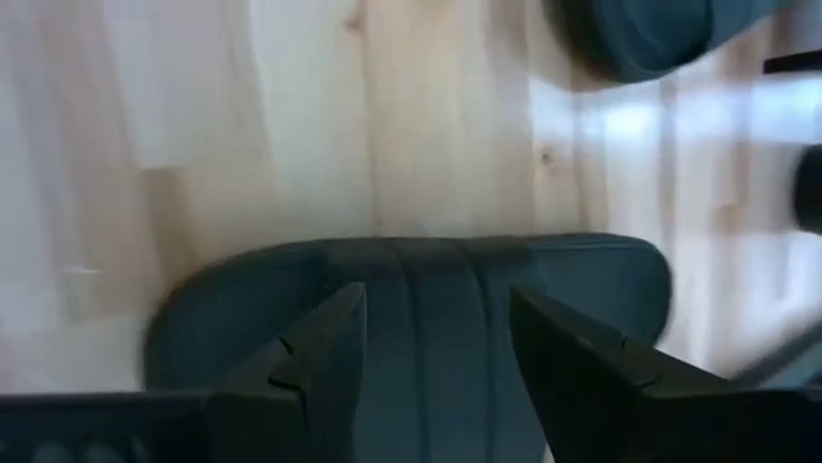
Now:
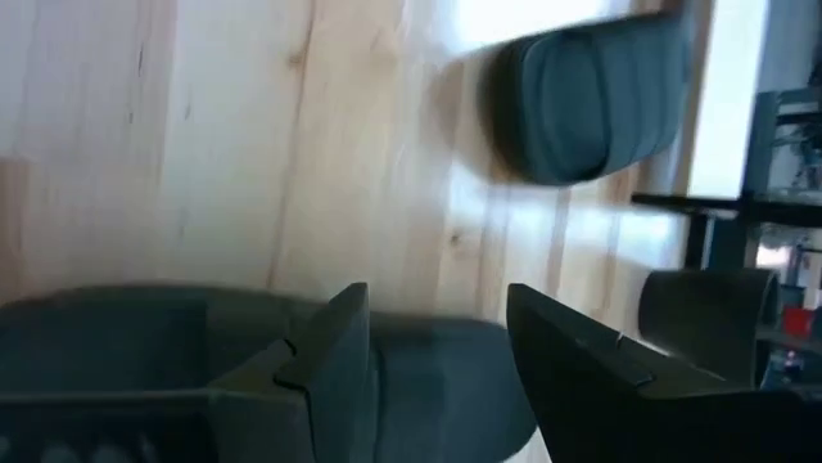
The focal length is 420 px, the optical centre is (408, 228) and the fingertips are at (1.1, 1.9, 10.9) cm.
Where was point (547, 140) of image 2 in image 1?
[635, 28]
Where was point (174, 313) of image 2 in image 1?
[303, 263]
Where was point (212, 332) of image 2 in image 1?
[331, 274]
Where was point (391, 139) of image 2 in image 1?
[460, 73]
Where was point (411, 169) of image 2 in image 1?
[487, 97]
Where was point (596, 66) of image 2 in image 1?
out of view
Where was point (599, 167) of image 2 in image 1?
[702, 43]
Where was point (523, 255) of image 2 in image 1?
[626, 159]
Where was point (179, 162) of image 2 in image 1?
[282, 143]
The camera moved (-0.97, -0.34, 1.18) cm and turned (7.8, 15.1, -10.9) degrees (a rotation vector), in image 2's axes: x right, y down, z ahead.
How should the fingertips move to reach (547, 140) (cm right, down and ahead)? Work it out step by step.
In image 1: (635, 28)
Lens distortion: small
With the camera's turn undone = (635, 28) rotated by (-7.8, -15.1, 10.9) degrees = (524, 140)
Shift in x = 524 − 547 = -23 px
Pixels from centre = 524 − 408 = 116 px
Depth = (focal length × move right − pixels from centre × move ahead) ÷ shift = (420 × (-0.97) − 116 × 1.18) ÷ (-23) = (-407.4 − 136.88) ÷ (-23) = -544.28 ÷ (-23) = 23.7 cm
Right of the camera = (x − centre x) × depth ÷ focal length = (547 − 408) × 23.7 ÷ 420 = 7.8 cm
Down from the camera = (y − centre y) × depth ÷ focal length = (140 − 228) × 23.7 ÷ 420 = -5.0 cm
From the fingertips = (right, down, depth) − fingertips = (7.8, -5.0, 23.7) − (1.1, 1.9, 10.9) = (6.7, -6.9, 12.8) cm
If I closed now, would that point be between the fingertips? no
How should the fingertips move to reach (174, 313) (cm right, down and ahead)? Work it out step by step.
In image 1: (303, 263)
Lens distortion: small
With the camera's turn undone = (303, 263) rotated by (-7.8, -15.1, 10.9) degrees = (159, 294)
Shift in y = 294 − 313 = -19 px
Pixels from centre = 294 − 228 = 66 px
Depth = (focal length × move down − pixels from centre × move ahead) ÷ shift = (420 × (-0.34) − 66 × 1.18) ÷ (-19) = (-142.8 − 77.88) ÷ (-19) = -220.68 ÷ (-19) = 11.6 cm
Right of the camera = (x − centre x) × depth ÷ focal length = (174 − 408) × 11.6 ÷ 420 = -6.5 cm
Down from the camera = (y − centre y) × depth ÷ focal length = (313 − 228) × 11.6 ÷ 420 = 2.3 cm
From the fingertips = (right, down, depth) − fingertips = (-6.5, 2.3, 11.6) − (1.1, 1.9, 10.9) = (-7.6, 0.4, 0.7) cm
If I closed now, would that point be between the fingertips? no
